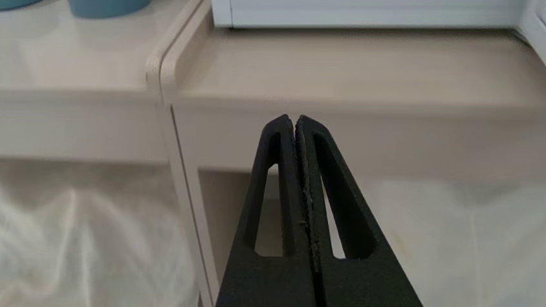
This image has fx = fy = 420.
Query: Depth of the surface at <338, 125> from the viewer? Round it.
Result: Approx. 42 centimetres
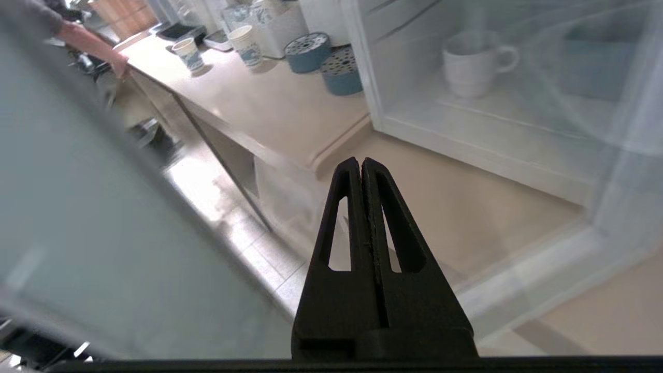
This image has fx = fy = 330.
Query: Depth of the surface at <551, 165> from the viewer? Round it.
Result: Approx. 39 centimetres
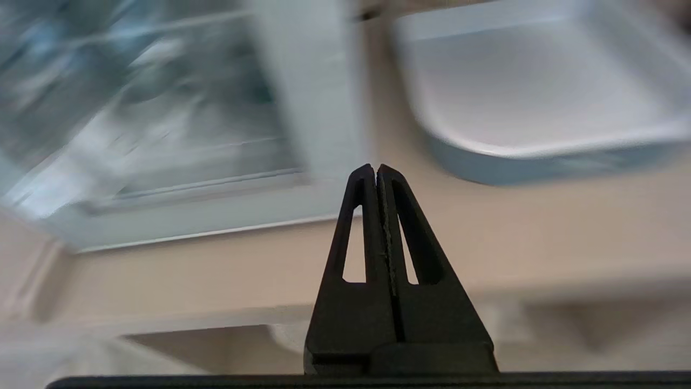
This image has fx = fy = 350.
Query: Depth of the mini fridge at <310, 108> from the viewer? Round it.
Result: Approx. 29 centimetres
